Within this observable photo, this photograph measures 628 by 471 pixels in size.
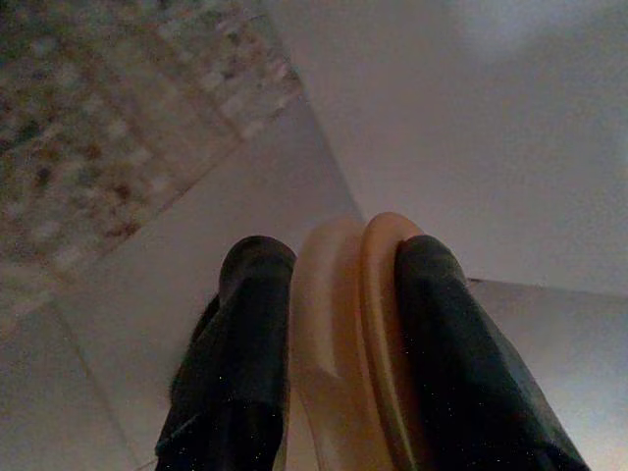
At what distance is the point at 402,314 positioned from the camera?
7.1 cm

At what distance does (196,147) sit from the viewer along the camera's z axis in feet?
1.977

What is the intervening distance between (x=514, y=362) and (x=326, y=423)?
0.030m

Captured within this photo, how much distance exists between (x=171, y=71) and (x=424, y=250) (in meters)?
0.603

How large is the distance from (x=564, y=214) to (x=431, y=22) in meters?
0.173

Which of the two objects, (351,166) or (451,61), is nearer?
(451,61)

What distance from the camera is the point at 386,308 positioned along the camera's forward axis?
72 mm

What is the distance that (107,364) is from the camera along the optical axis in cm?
57.6

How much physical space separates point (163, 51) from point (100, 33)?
8.3 cm

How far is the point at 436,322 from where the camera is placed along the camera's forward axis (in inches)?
2.51

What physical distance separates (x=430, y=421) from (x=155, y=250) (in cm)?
59.5

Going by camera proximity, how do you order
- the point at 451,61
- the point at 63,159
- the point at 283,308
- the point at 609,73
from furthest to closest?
the point at 63,159, the point at 451,61, the point at 609,73, the point at 283,308

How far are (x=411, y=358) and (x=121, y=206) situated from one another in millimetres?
596

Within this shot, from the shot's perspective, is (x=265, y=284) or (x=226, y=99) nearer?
(x=265, y=284)

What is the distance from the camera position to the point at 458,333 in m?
0.061

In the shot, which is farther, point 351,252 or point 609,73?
point 609,73

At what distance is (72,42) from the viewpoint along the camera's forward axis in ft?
1.780

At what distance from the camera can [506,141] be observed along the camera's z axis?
0.295 metres

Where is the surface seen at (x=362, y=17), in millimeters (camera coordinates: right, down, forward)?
(44, -205, 378)

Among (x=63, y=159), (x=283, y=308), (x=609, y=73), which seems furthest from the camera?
(x=63, y=159)

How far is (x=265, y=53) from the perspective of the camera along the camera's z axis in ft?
2.012

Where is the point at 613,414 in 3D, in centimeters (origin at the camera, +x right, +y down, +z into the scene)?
(54.4, 33.4, 72.5)

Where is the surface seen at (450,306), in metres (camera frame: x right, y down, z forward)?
(0.022, 0.012, 0.065)
